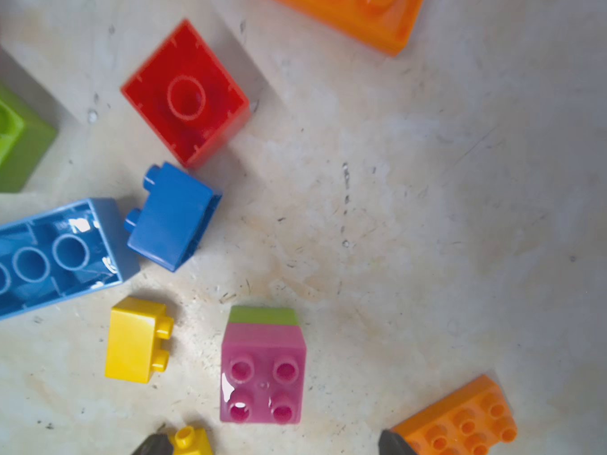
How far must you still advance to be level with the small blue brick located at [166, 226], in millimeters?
roughly 37mm

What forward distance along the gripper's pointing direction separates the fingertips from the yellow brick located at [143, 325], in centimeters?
roughly 4.2cm

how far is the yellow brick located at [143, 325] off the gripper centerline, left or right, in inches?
left: 2.3in

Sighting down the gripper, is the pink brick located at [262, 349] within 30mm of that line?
yes

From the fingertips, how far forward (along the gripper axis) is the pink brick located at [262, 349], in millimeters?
roughly 24mm

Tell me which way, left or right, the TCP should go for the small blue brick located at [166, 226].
left

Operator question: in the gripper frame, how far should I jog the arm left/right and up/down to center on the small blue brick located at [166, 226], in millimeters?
left: 39mm; up: 53mm

